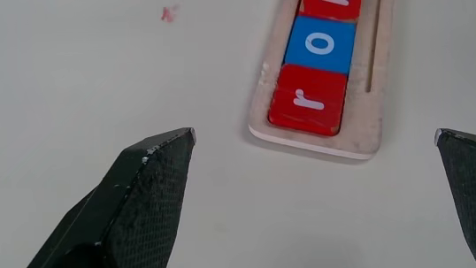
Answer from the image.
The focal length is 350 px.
Question: Looking at the picture, what's the actual width of the red block near (307,102)? Tell me briefly.
Answer: 0.031 m or so.

Question: What depth would a depth sensor at the camera report for the red block near (307,102)? Tell me briefly.
Answer: Maybe 0.157 m.

